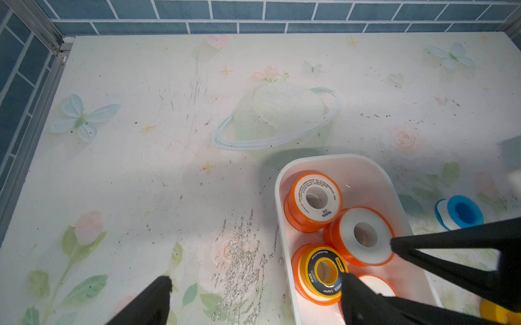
1. Straight-line distance, gripper fingertips to the printed orange roll at (x=319, y=265)? No need to be exact. Don't use digits.
Eighteen centimetres.
